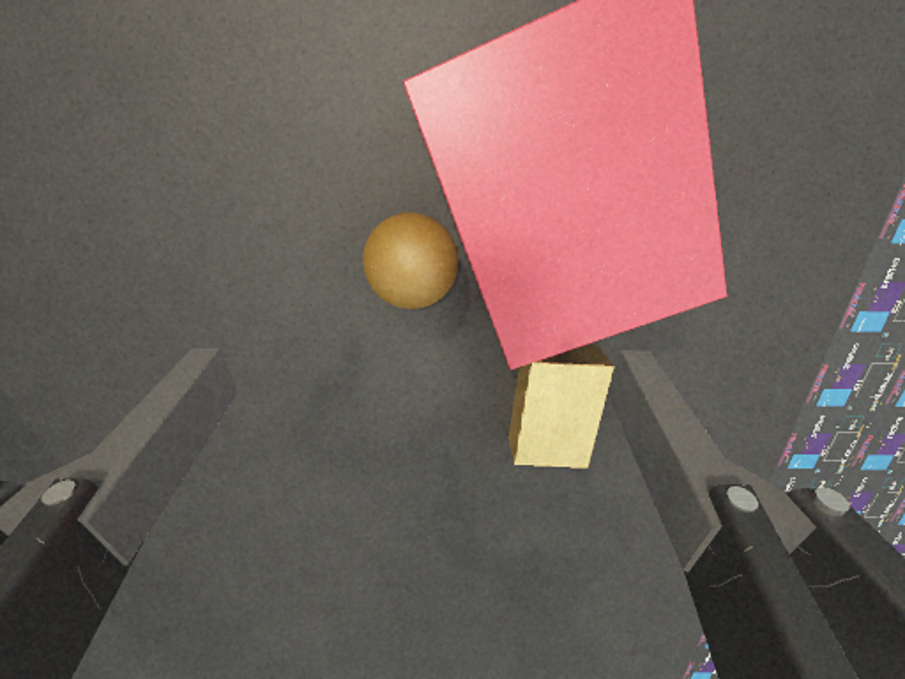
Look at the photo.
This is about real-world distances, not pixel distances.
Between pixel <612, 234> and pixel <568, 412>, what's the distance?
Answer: 155 millimetres
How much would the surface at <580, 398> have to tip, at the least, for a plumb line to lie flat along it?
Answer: 90 deg
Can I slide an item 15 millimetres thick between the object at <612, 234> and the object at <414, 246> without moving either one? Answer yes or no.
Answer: no
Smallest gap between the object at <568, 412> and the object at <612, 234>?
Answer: 20 millimetres
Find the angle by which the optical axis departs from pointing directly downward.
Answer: 24 deg
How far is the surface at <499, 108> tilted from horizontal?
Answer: 0 deg
